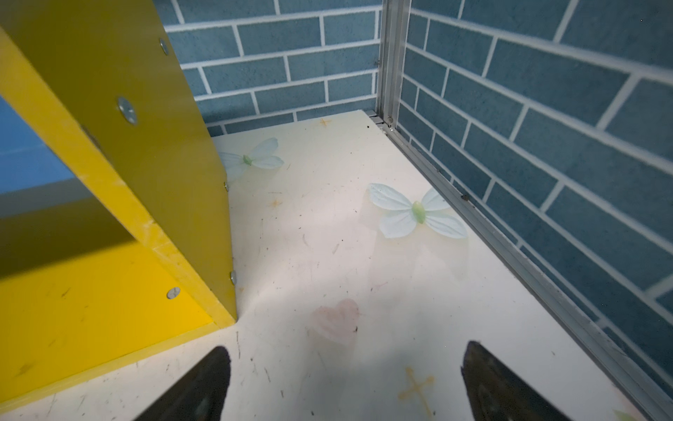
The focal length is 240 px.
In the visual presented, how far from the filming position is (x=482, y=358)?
82mm

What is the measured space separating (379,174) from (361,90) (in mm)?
224

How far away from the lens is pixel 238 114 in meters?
0.405

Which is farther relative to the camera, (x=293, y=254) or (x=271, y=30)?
(x=271, y=30)

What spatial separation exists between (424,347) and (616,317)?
0.184 metres

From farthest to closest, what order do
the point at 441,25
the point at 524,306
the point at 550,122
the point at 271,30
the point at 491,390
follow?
the point at 271,30 → the point at 441,25 → the point at 550,122 → the point at 524,306 → the point at 491,390

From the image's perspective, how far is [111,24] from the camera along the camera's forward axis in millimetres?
121

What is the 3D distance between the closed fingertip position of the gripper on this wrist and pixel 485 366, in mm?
51

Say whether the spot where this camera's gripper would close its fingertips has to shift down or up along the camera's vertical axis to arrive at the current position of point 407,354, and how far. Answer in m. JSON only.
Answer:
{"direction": "down", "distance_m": 0.038}

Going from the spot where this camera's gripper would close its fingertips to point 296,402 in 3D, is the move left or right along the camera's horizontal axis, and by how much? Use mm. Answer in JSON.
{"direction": "left", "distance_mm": 29}

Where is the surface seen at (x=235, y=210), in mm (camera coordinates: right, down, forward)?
(-123, -11, 272)

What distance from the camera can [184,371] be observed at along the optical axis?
16.4 centimetres

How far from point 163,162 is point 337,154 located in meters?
0.239

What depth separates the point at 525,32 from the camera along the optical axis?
0.220 m

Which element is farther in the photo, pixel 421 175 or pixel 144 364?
pixel 421 175

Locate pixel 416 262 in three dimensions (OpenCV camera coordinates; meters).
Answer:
(0.068, 0.037, 0.219)

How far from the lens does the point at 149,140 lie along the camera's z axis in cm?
12.6

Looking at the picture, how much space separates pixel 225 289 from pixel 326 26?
0.387m

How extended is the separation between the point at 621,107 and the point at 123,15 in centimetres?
33.4

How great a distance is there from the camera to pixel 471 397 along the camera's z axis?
0.282 ft

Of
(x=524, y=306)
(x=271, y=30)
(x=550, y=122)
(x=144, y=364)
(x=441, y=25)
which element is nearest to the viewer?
(x=144, y=364)

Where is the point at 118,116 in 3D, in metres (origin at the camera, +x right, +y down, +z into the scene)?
(-0.097, -0.042, 0.103)

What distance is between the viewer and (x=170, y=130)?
6.36 inches

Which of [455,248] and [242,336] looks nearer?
[242,336]

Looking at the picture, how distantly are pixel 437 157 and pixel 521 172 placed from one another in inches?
5.52

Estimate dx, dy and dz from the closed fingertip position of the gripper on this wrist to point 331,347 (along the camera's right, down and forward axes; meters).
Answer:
(-0.007, 0.036, 0.079)

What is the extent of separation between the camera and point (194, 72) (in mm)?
351
